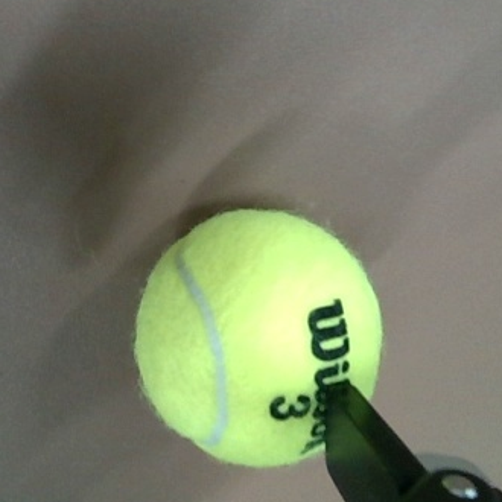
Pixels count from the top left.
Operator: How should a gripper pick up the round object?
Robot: Grip it on opposite sides, squeezing firmly enough to stop it rolling.
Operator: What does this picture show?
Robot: A yellow-green Wilson tennis ball sits on a plain greyish-brown surface, with a black gripper finger reaching in from the lower right.
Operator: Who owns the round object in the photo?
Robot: Can't tell from the photo.
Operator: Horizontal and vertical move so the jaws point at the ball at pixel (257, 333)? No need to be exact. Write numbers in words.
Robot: right two centimetres; up three centimetres
